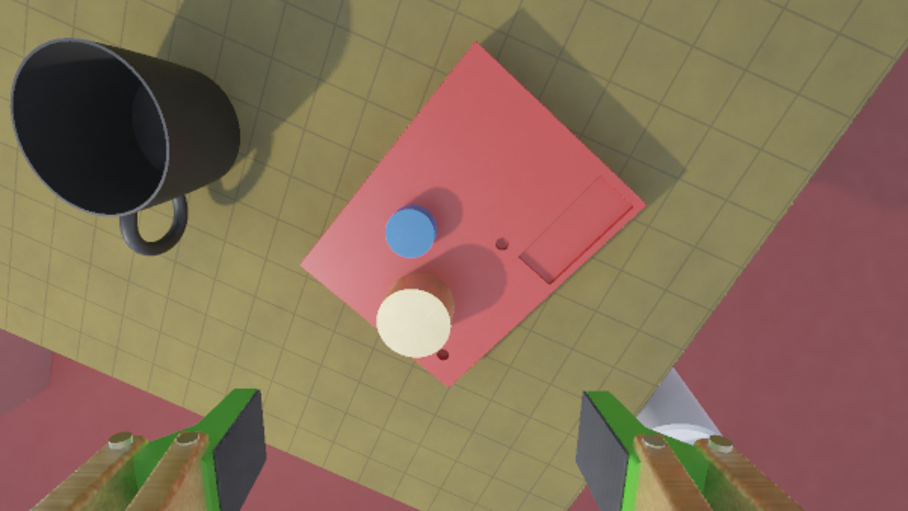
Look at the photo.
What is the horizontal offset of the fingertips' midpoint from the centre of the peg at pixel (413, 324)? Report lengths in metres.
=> 0.06 m
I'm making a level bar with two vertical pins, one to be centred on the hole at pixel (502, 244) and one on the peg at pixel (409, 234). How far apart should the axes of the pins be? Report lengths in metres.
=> 0.06 m
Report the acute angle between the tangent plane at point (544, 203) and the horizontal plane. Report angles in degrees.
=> 0 degrees
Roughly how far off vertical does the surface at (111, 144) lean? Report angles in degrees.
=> 5 degrees
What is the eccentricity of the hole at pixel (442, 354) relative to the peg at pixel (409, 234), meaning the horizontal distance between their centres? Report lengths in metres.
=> 0.10 m
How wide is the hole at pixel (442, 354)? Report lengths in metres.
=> 0.01 m
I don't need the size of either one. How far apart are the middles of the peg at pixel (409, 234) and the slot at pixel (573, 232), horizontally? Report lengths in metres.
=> 0.11 m
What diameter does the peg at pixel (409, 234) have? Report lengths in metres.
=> 0.03 m
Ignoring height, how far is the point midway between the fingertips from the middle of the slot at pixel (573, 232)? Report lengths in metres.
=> 0.08 m
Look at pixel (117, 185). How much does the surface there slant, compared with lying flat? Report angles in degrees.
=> 86 degrees
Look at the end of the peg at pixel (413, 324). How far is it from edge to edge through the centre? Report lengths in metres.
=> 0.05 m
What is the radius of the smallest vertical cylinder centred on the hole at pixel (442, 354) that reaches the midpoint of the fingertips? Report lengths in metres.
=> 0.09 m
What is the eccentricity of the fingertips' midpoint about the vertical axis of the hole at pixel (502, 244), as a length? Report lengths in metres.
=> 0.03 m
